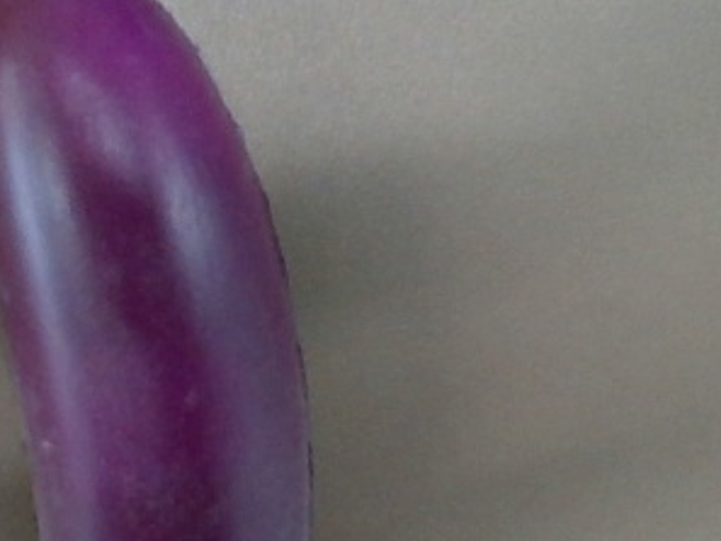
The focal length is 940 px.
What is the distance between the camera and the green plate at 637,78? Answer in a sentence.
I can't answer that: there isn't a green plate in the photo.
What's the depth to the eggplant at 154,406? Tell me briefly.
Maybe 114 mm.
